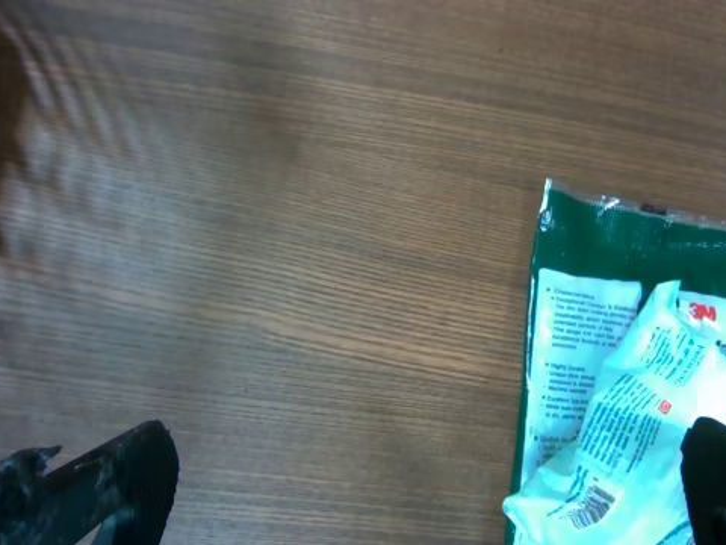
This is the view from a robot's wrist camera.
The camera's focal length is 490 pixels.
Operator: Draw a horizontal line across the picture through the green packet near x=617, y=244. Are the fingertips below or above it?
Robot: The fingertips appear below the green packet near x=617, y=244 in the picture.
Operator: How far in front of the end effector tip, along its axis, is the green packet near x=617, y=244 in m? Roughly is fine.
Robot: Looking down the gripper's axis, the fingertips are behind the green packet near x=617, y=244 by 0.16 m.
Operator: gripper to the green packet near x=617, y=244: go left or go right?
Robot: Relative to the gripper, the green packet near x=617, y=244 is on the right.
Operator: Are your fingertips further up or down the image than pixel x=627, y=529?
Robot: In the image, the fingertips appear further up.
